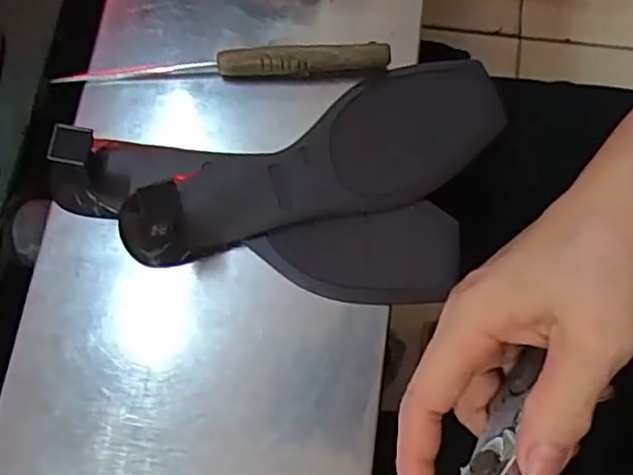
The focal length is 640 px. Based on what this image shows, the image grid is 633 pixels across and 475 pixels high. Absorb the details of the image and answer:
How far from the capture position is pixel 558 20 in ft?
4.39

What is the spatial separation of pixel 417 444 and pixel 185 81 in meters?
0.24

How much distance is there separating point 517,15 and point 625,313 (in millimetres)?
1254

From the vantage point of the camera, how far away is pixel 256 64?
0.37 meters

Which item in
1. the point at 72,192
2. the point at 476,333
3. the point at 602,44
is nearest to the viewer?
the point at 476,333

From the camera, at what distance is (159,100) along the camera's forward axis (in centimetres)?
38.1

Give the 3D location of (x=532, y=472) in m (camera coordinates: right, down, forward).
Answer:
(0.081, 0.088, 0.242)

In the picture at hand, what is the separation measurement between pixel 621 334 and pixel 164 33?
0.31 metres

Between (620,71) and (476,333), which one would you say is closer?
(476,333)

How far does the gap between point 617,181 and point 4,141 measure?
34.6 cm

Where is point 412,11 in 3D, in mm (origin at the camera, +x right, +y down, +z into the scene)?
(62, -145, 415)

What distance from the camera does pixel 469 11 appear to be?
1.31 m

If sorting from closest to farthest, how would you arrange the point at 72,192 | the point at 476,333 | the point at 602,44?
the point at 476,333, the point at 72,192, the point at 602,44

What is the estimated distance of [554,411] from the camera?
0.24 metres

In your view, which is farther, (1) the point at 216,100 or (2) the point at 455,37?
(2) the point at 455,37

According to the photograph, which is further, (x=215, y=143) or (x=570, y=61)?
(x=570, y=61)

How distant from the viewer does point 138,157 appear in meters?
0.37

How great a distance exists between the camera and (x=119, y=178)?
0.36m

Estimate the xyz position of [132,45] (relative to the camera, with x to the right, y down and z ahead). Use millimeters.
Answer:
(-114, -119, 400)

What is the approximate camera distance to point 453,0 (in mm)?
1282

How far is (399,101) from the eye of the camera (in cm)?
37.7

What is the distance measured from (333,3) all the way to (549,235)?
0.23 meters

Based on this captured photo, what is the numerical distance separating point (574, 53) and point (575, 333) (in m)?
1.24
